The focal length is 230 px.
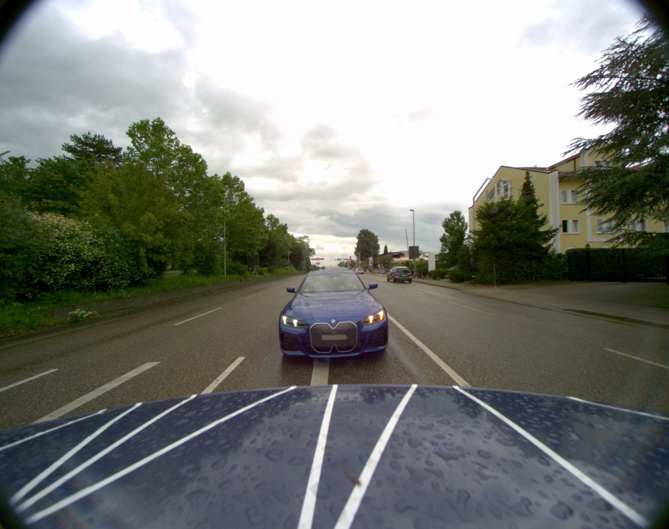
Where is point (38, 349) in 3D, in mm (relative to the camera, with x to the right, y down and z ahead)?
(-7198, 1983, 5687)

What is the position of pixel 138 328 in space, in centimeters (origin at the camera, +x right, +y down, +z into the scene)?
(-625, 194, 744)

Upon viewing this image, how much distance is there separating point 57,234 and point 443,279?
2623 centimetres

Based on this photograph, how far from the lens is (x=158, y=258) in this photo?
1116 centimetres

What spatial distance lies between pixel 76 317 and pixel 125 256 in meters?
3.45

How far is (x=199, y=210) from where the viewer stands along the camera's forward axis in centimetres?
1623

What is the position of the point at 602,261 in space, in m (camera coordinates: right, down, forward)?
(17.55, -0.36, 15.49)

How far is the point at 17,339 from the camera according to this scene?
6207 mm

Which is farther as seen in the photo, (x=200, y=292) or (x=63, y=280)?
(x=200, y=292)

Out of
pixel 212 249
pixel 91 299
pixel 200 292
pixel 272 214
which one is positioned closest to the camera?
pixel 91 299

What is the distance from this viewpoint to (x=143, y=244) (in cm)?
1066

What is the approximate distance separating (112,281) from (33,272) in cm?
250

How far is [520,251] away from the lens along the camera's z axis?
15096 mm

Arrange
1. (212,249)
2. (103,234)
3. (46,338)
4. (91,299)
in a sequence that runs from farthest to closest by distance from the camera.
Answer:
(212,249)
(103,234)
(91,299)
(46,338)

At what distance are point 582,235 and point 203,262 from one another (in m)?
36.7

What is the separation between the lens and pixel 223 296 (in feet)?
51.5

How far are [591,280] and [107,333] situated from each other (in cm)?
2341

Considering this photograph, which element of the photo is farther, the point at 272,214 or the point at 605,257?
the point at 272,214

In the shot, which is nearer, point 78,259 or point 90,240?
point 78,259

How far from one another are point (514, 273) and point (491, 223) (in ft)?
11.8

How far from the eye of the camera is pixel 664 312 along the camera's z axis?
24.0ft

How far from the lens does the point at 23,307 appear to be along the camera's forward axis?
306 inches

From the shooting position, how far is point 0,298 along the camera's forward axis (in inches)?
261
